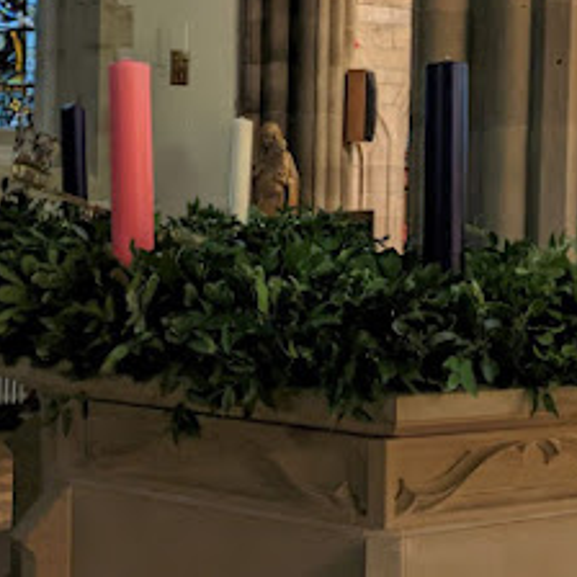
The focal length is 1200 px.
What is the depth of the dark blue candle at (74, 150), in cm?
198.5
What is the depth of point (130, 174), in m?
1.507
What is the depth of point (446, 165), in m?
1.375
